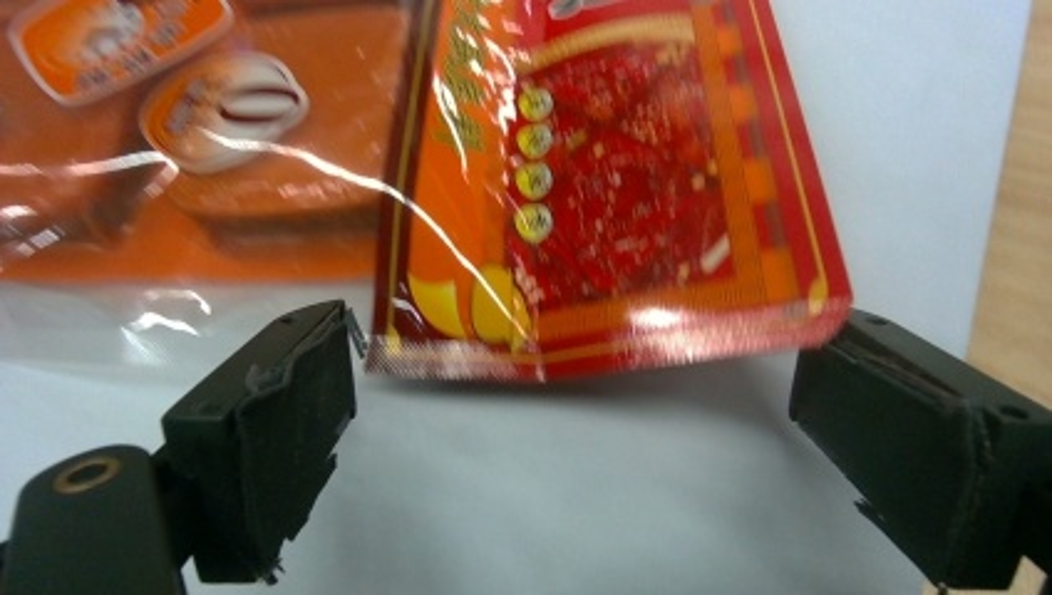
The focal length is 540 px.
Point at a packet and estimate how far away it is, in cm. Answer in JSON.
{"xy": [609, 224], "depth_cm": 11.0}
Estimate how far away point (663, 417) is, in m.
0.11
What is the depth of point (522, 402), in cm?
11.2
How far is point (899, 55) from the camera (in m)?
0.15
